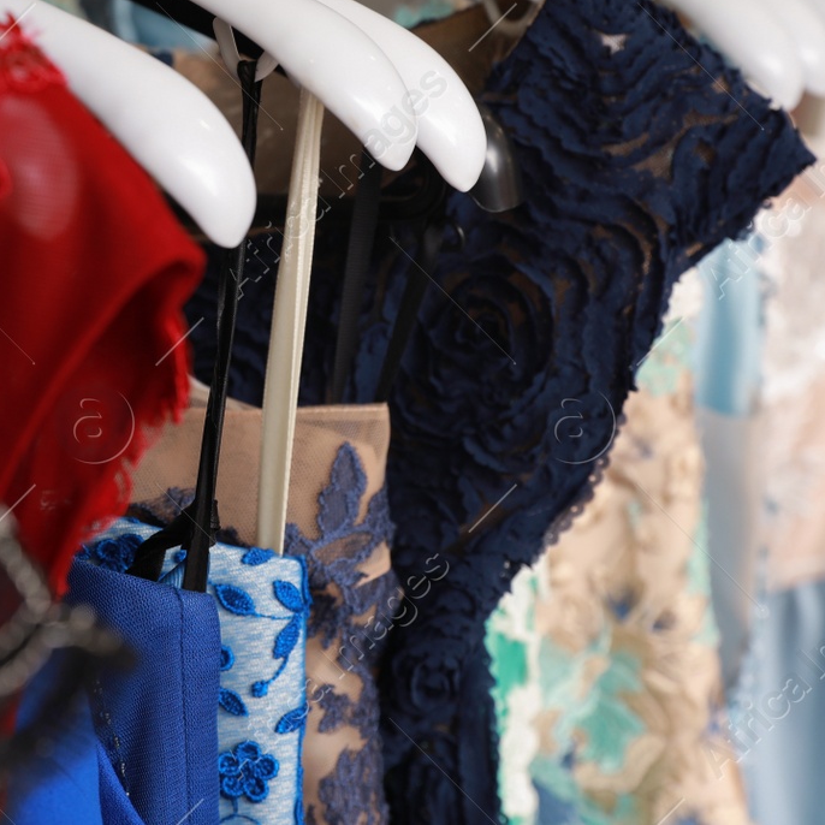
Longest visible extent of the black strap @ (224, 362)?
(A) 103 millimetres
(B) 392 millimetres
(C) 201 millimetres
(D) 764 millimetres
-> C
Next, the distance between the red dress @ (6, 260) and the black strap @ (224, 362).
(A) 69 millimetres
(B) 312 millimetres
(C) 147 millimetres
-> C
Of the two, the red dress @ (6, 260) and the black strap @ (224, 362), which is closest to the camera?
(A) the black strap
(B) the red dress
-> B
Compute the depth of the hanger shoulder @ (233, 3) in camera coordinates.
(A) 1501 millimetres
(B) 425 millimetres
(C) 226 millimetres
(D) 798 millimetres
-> D
